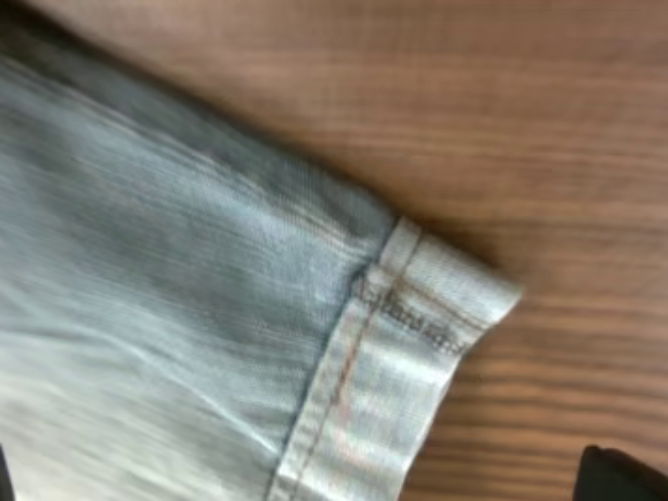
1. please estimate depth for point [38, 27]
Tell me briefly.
The distance from the camera to point [38, 27] is 14.6 centimetres.
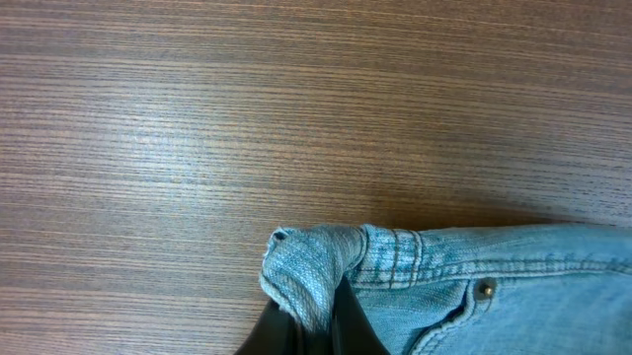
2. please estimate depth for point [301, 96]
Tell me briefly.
The distance from the camera to point [301, 96] is 18.9 centimetres.
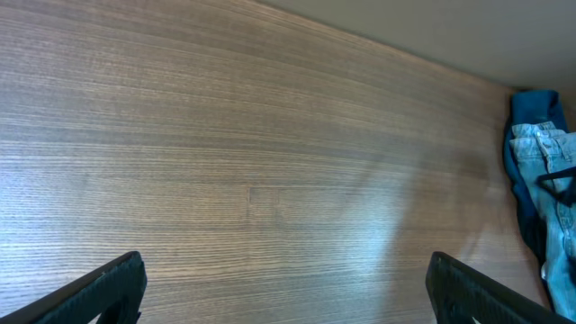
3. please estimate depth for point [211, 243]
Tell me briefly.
The distance from the camera to point [211, 243] is 31.2 centimetres.
